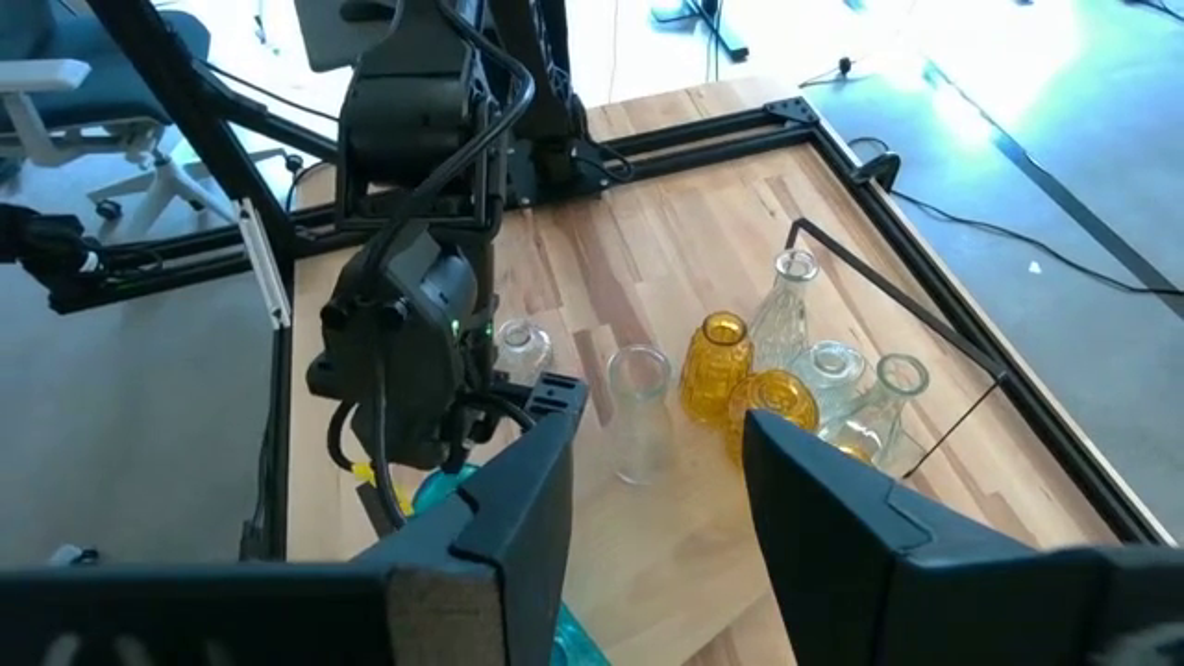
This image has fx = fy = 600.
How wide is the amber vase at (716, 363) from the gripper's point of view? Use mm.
51
